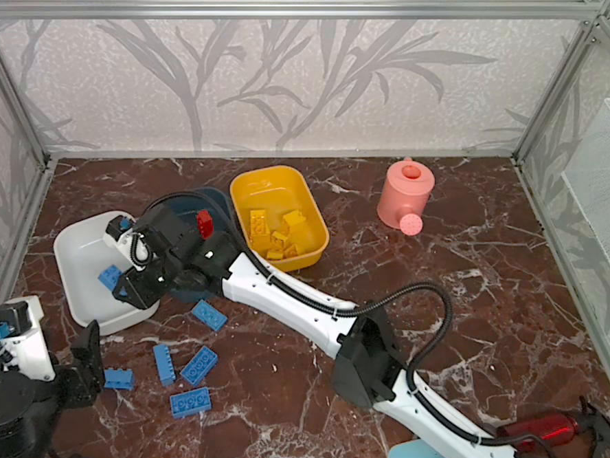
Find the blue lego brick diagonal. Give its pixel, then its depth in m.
(203, 361), 0.886 m
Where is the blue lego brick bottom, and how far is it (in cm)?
(192, 401), 84.5 cm
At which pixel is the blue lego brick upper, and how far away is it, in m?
(212, 315), 0.959 m
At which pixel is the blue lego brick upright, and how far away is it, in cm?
(162, 351), 89.4 cm
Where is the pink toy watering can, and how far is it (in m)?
(409, 183), 1.022 m
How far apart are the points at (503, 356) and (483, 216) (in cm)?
32.7
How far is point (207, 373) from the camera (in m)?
0.883
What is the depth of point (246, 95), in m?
1.146
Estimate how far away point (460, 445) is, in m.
0.648
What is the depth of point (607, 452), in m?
0.809
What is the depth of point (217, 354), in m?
0.892
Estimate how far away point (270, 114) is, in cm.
119.3
